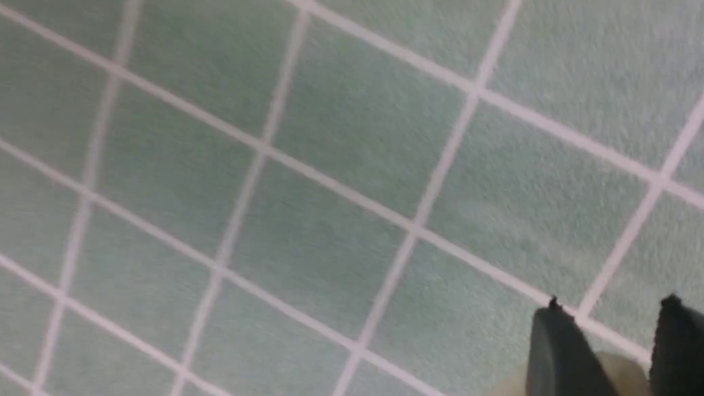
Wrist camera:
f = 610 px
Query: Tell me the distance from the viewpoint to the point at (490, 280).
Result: 6.7 in.
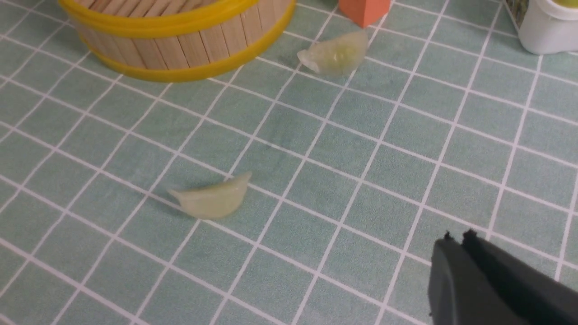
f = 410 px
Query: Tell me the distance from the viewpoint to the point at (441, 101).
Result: 14.0 in.
